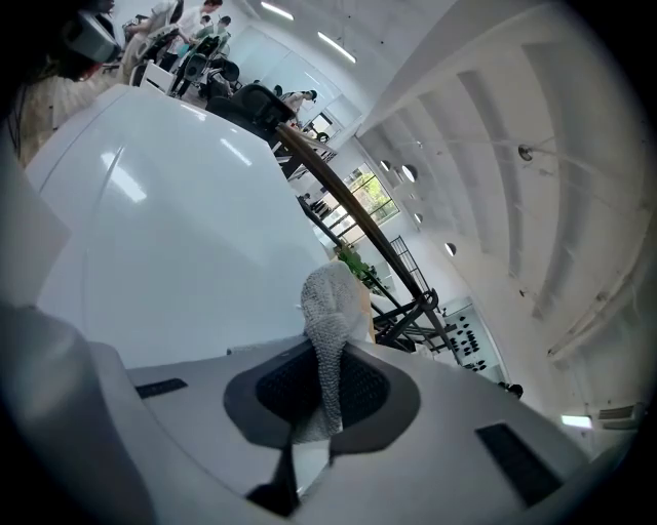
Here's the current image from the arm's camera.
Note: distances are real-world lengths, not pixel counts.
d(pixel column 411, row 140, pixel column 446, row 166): 1.36m
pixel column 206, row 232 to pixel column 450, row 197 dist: 6.33m
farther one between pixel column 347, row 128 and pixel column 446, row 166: pixel column 347, row 128
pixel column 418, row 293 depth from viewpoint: 1.14m
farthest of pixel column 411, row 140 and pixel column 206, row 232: pixel column 411, row 140
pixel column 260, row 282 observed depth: 0.13m
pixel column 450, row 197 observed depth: 4.28m
